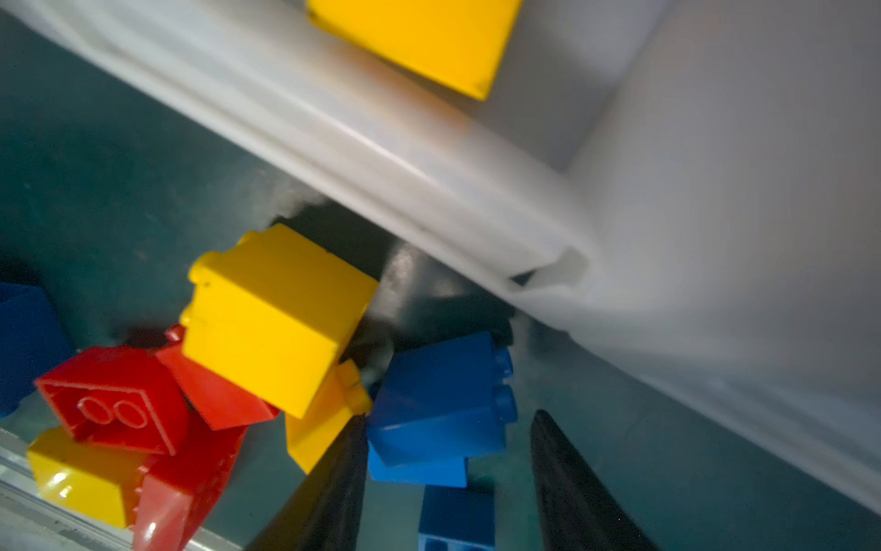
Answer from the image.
<question>gripper goes 2 cm forward, fingertips past the yellow brick at pixel (x=341, y=402)?</question>
<answer>Yes</answer>
<question>Which horizontal direction does the small blue plastic brick at pixel (x=445, y=406) take toward the yellow lego at pixel (x=270, y=318) in this image, right or left?</question>
<answer>Left</answer>
<question>Will a move to the left bring the gripper farther from the yellow brick at pixel (x=341, y=402)?</question>
<answer>No</answer>
<question>In the image, to move the yellow lego at pixel (x=270, y=318) to the small blue plastic brick at pixel (x=445, y=406), is the direction down or up?</question>
<answer>Down</answer>
